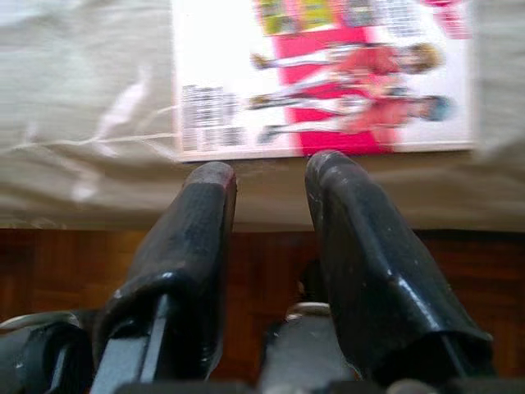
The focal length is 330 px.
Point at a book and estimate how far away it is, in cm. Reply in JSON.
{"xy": [280, 78], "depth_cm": 24.0}
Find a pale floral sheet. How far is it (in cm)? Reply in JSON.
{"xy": [88, 156], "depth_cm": 27.7}
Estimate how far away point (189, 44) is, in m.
0.255
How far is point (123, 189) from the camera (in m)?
0.283
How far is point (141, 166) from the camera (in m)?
0.269
